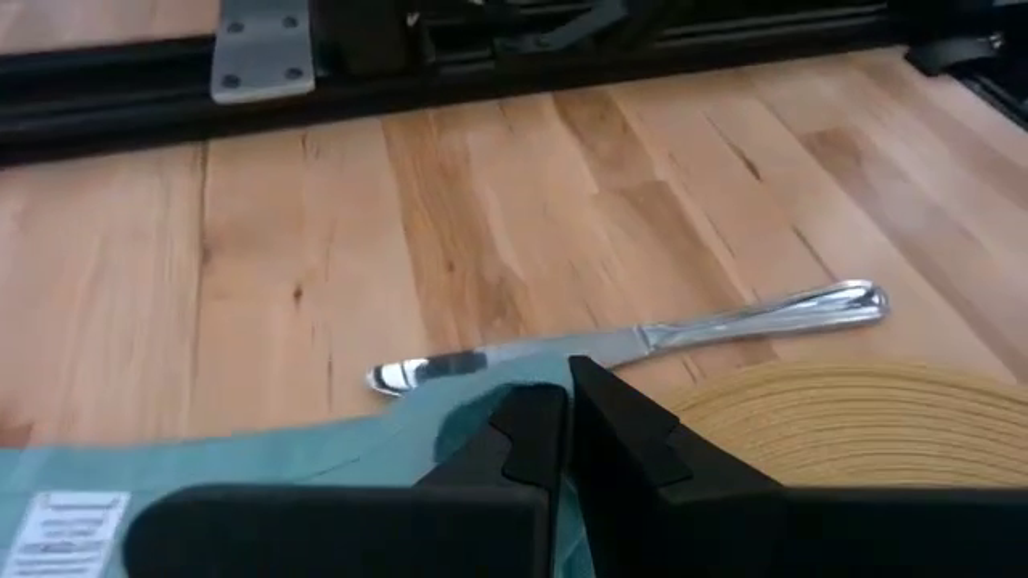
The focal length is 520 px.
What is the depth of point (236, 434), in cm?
17.7
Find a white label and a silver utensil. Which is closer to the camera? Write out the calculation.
White label: pixel (61, 545), depth ≈ 15.4 cm
Silver utensil: pixel (844, 305), depth ≈ 21.2 cm
Comparison: 15.4 < 21.2
Closer: white label
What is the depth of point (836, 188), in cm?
26.0
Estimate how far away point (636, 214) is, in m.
0.245
